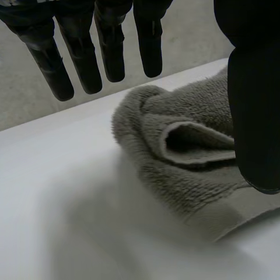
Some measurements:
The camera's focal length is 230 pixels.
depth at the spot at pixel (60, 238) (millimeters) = 271
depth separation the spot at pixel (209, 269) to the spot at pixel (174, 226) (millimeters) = 46
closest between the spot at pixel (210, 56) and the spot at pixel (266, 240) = spot at pixel (266, 240)
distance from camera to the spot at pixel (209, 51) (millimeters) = 828
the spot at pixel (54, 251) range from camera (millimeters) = 259
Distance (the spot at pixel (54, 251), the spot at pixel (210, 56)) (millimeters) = 807
